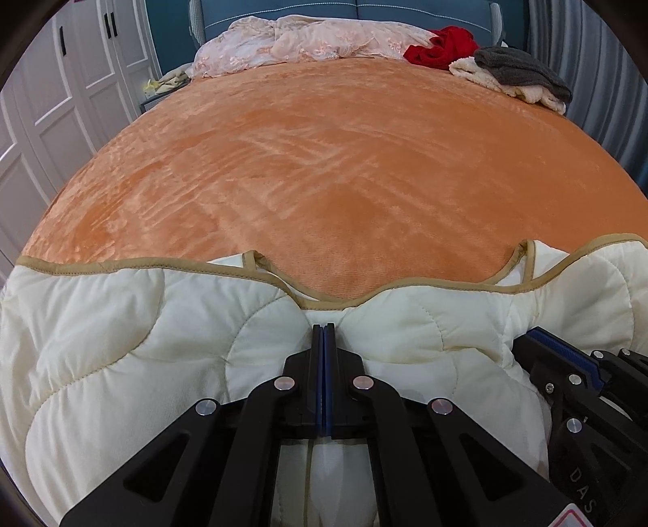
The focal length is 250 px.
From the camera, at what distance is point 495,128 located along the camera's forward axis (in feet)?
0.877

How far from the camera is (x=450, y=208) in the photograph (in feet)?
0.528

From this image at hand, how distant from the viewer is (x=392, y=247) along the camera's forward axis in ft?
0.470

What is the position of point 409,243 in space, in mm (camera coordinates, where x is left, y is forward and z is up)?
(-50, 145, 17)

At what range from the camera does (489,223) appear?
15.1cm

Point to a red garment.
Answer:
(442, 47)

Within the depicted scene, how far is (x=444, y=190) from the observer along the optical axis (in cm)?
17.3

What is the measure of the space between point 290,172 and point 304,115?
14.9 cm

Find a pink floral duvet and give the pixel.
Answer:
(308, 41)

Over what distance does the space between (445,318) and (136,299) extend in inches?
5.33

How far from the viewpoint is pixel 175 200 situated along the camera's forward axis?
0.630 feet

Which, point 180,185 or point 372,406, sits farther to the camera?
point 180,185

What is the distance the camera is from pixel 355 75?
46.4cm

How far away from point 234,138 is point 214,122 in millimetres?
111

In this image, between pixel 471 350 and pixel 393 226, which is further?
pixel 393 226

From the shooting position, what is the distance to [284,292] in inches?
4.58

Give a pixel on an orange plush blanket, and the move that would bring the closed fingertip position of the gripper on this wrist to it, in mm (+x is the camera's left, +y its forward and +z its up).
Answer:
(324, 162), offset (1, 72, 129)

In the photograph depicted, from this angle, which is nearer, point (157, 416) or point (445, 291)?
point (157, 416)

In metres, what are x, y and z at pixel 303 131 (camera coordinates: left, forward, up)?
(0.024, 0.249, 0.157)

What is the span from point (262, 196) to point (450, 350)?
16.1 cm
